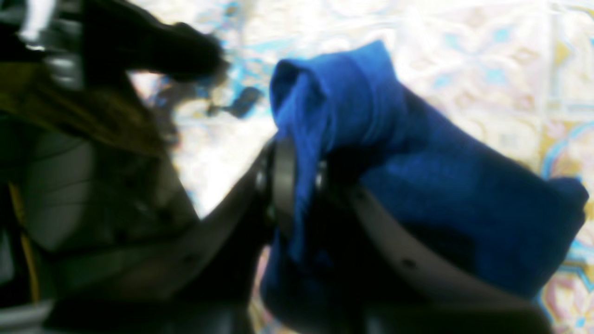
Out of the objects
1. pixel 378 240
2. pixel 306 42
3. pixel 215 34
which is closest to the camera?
pixel 378 240

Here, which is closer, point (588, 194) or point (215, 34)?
point (588, 194)

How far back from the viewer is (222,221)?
0.237 feet

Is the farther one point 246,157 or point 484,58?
point 246,157

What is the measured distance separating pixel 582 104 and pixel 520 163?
49 millimetres

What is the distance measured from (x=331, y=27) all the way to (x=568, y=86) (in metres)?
0.180

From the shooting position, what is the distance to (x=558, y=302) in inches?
5.99

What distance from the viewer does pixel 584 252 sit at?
0.489 ft

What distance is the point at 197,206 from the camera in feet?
0.940

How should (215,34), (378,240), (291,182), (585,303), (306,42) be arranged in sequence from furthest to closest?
(215,34) → (306,42) → (585,303) → (291,182) → (378,240)

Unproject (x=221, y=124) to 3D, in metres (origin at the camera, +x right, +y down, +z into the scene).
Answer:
(-0.084, -0.048, 0.283)

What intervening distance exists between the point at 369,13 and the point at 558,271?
23.2 centimetres

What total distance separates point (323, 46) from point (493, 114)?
0.150 m

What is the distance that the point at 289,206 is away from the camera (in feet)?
0.305

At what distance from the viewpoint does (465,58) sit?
7.32 inches

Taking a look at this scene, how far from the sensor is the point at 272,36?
264mm

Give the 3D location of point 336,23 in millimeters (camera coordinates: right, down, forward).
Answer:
(36, -133, 234)

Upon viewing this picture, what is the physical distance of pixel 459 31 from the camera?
0.189 meters

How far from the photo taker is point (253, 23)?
0.277 m

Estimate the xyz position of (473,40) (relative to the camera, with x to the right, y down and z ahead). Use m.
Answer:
(0.129, -0.094, 0.185)

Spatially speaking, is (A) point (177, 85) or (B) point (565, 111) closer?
(B) point (565, 111)

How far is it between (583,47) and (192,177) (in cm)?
34.4

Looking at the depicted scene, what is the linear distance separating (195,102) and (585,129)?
34.0 centimetres
